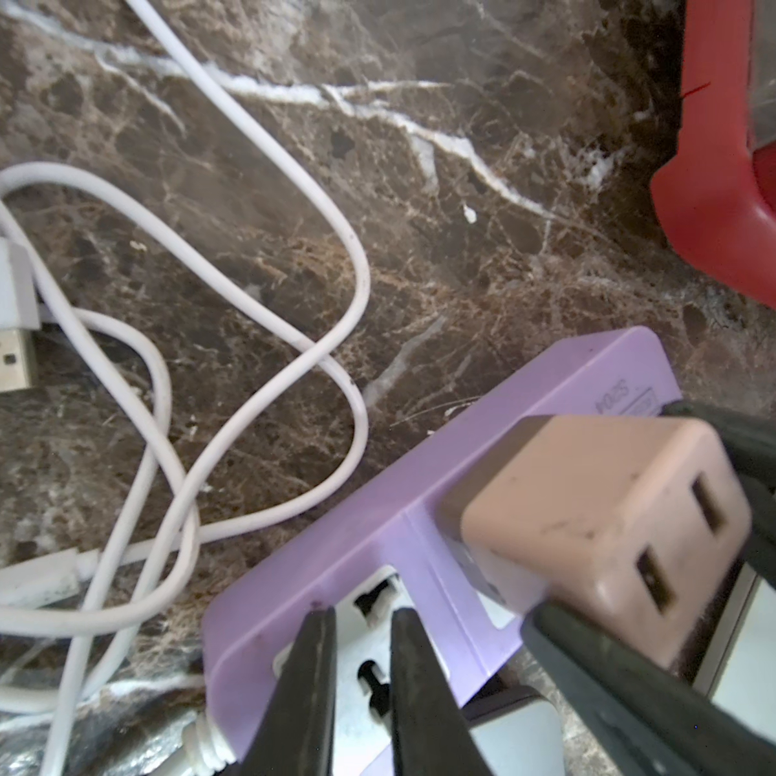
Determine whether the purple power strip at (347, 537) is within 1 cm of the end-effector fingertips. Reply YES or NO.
NO

